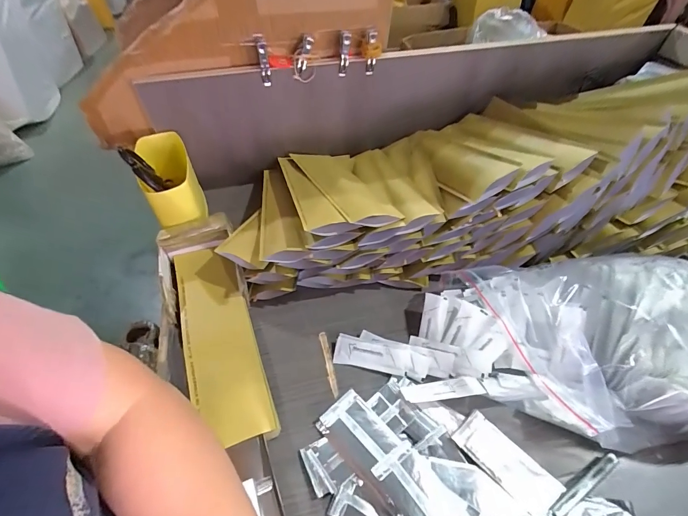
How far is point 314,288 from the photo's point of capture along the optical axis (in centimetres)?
50.4

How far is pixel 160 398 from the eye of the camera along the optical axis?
26.1 cm

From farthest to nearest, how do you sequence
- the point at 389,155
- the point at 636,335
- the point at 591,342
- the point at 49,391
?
1. the point at 389,155
2. the point at 591,342
3. the point at 636,335
4. the point at 49,391

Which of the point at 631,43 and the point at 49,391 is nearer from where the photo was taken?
the point at 49,391

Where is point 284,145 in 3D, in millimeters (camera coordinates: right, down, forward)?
(-109, -205, 631)

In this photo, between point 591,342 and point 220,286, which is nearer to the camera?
point 591,342

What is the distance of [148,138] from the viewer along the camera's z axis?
541 millimetres

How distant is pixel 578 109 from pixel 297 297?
1.744ft

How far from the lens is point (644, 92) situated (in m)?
0.498

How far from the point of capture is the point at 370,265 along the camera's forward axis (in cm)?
47.5

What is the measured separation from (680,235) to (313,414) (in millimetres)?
552

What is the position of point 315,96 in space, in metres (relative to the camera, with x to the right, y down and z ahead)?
(-0.047, -0.267, 0.570)

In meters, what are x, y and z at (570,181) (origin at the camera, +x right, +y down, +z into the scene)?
(0.283, -0.095, 0.432)

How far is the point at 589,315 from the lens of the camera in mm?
404

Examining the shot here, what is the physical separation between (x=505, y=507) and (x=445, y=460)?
0.204 feet

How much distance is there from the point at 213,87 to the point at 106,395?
1.555 ft

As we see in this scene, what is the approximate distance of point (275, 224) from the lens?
19.03 inches

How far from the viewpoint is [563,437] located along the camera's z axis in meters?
0.381

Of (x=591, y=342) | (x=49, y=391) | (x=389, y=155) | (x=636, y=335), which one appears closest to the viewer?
(x=49, y=391)

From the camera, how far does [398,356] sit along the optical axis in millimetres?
424

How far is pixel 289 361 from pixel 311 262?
0.424 feet

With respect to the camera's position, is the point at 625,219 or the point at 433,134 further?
the point at 433,134

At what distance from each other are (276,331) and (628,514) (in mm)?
414
